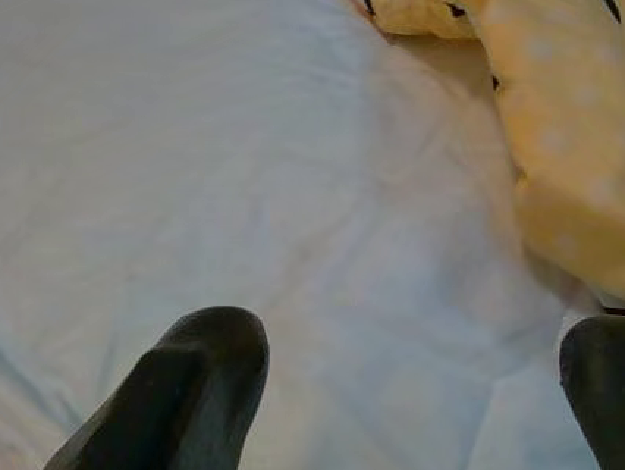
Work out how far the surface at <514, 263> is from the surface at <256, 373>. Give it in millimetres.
approx 209 millimetres
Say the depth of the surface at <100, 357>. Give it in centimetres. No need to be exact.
Close to 30 centimetres.
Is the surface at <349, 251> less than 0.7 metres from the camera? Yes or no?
yes
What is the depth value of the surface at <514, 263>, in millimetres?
It's roughly 280 millimetres from the lens.
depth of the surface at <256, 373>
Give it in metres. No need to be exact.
The depth is 0.10 metres.
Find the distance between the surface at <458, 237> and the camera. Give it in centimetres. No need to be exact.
Around 29 centimetres.
